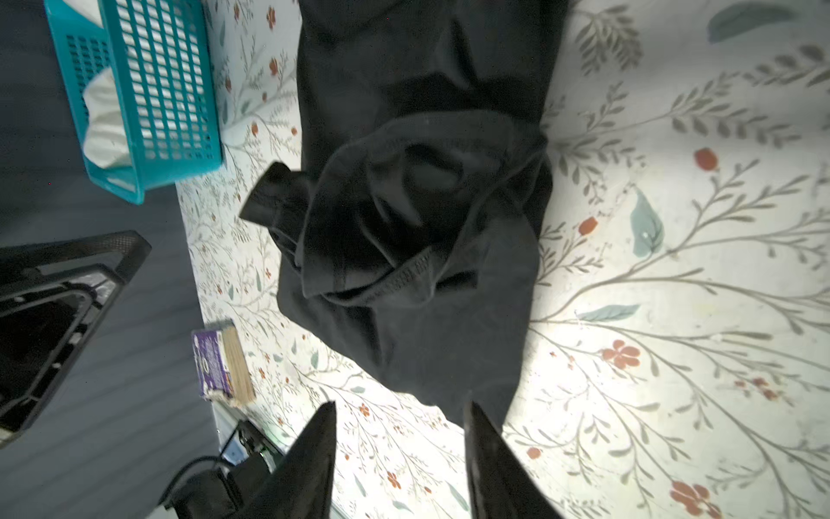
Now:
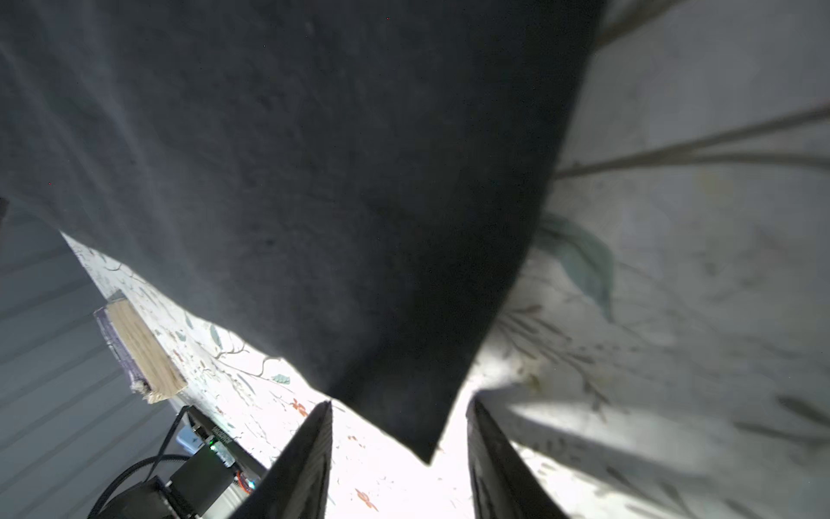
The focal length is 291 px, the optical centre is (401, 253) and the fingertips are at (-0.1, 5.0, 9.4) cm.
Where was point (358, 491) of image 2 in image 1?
[389, 472]
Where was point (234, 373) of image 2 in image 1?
[317, 386]
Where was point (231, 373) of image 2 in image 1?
[314, 386]
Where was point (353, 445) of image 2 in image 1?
[396, 434]
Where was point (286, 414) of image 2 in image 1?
[351, 416]
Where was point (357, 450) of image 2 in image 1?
[397, 437]
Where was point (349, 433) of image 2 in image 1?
[395, 424]
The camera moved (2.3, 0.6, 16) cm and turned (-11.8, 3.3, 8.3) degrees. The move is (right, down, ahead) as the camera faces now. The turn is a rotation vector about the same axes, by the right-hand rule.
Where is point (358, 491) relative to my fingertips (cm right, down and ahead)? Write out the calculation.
Same point in image 1: (389, 472)
Lens distortion: small
With the camera's turn undone = (389, 472) rotated by (11.8, -3.3, -8.3) degrees = (399, 391)
Disparity in y = 391 - 491 = -100 px
Pixels from centre = 391 - 253 = 138 px
Depth = (focal length * move down - pixels from centre * move ahead) / disparity = (291 * 0.6 - 138 * 16) / (-100) = (174.6 - 2208) / (-100) = -2033.4 / (-100) = 20.3 cm
Right of the camera ≈ -3.0 cm
Down from the camera ≈ 15.5 cm
From the fingertips = (right, down, depth) - fingertips = (-3.0, 15.5, 20.3) - (-0.1, 5.0, 9.4) = (-2.9, 10.5, 10.9) cm
Would the fingertips close on that exact spot? no
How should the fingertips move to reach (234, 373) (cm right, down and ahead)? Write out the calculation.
Same point in image 1: (317, 386)
Lens distortion: small
With the camera's turn undone = (317, 386) rotated by (11.8, -3.3, -8.3) degrees = (320, 332)
Disparity in x = 320 - 234 = 86 px
Pixels from centre = 320 - 401 = -81 px
Depth = (focal length * move right - pixels from centre * move ahead) / disparity = (291 * 2.3 - (-81) * 16) / 86 = (669.3 - (-1296)) / 86 = 1965.3 / 86 = 22.9 cm
Right of the camera ≈ -13.1 cm
Down from the camera ≈ 8.8 cm
From the fingertips = (right, down, depth) - fingertips = (-13.1, 8.8, 22.9) - (-0.1, 5.0, 9.4) = (-13.0, 3.8, 13.5) cm
Would the fingertips close on that exact spot? no
